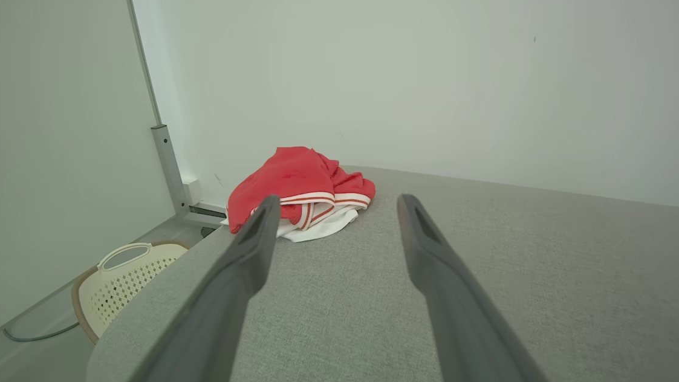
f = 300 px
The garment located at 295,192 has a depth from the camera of 15 inches.
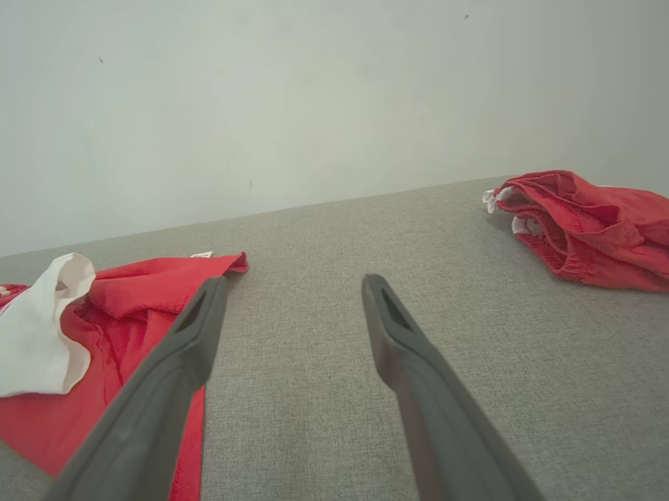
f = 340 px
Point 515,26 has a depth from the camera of 21 inches.
